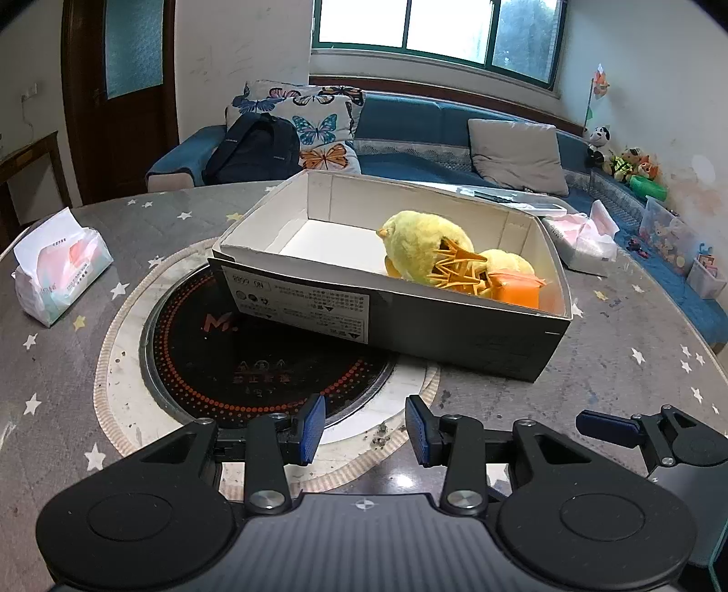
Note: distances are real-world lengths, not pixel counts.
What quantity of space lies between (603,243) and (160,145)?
2.216 m

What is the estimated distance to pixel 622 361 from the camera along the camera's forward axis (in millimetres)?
273

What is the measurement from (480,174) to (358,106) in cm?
74.7

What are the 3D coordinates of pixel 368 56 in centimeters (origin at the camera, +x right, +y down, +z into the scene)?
(1.6, -179.6, 178.8)

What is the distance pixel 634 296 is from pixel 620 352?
0.158 m

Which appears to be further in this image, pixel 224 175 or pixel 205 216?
pixel 224 175

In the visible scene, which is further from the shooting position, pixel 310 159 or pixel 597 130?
pixel 597 130

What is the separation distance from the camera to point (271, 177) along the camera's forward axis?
45.29 inches

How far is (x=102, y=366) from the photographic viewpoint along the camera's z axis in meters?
0.220

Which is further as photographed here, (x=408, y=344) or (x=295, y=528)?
(x=408, y=344)

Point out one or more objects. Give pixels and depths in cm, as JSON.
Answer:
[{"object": "yellow plush chick", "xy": [419, 246], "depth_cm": 22.5}, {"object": "orange block", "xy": [519, 289], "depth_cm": 24.6}, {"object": "dark cardboard box", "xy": [455, 339], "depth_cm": 23.2}, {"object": "orange spiky clip", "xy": [457, 269], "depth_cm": 22.5}, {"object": "round black induction hob", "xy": [255, 360], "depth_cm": 25.0}]

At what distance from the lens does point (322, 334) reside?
10.87 inches

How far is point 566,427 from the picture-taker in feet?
0.716

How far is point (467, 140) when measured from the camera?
1.666m

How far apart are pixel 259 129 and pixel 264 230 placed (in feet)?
3.582

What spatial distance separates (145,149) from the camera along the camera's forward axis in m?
1.573

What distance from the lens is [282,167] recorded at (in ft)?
3.841

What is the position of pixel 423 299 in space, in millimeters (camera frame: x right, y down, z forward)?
(36, -13, 210)
